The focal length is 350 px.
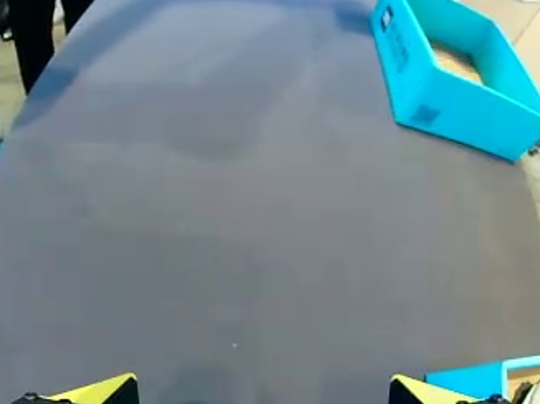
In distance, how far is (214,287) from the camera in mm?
386

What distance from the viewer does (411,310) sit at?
1.351ft

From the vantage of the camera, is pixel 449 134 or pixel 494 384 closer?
pixel 494 384

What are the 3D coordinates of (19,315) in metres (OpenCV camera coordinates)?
(-0.304, 0.124, 0.324)

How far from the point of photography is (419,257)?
45.3 centimetres

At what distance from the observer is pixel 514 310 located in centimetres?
44.0

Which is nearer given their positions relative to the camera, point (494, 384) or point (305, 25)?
point (494, 384)

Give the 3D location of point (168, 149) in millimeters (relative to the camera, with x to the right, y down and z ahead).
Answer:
(-140, -75, 469)

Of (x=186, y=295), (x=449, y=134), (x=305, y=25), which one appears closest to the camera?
(x=186, y=295)

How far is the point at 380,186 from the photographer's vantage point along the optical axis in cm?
49.9

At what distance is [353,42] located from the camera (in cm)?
68.3

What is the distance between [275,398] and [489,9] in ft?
8.38

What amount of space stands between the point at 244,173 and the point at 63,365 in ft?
1.09

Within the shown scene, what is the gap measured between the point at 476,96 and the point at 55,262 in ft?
2.16

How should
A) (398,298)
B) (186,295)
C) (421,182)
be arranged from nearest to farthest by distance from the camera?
(186,295) < (398,298) < (421,182)

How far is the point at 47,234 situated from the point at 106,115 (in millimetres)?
205

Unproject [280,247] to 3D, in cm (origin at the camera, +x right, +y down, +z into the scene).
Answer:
(1.3, 5.6, 42.4)

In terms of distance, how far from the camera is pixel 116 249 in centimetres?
38.9

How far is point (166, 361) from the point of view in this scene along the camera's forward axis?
336mm

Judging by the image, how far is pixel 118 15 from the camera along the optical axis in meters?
0.62

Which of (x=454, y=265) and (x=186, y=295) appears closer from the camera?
(x=186, y=295)

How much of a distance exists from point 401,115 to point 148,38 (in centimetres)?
48.2

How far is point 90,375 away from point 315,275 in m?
0.29
